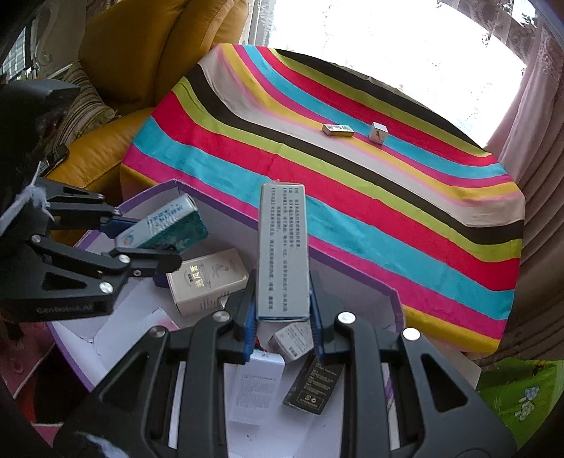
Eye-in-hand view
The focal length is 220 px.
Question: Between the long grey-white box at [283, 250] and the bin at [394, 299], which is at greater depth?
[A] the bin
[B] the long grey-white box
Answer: [A]

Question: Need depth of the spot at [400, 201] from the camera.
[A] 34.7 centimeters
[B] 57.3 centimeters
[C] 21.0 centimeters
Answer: [A]

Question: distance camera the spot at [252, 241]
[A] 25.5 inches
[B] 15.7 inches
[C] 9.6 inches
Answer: [C]

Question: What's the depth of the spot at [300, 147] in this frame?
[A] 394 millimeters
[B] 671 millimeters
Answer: [A]

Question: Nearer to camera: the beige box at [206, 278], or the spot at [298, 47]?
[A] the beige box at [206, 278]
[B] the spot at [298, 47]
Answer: [A]

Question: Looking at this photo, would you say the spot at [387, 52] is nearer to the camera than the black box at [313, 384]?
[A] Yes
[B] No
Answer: [B]

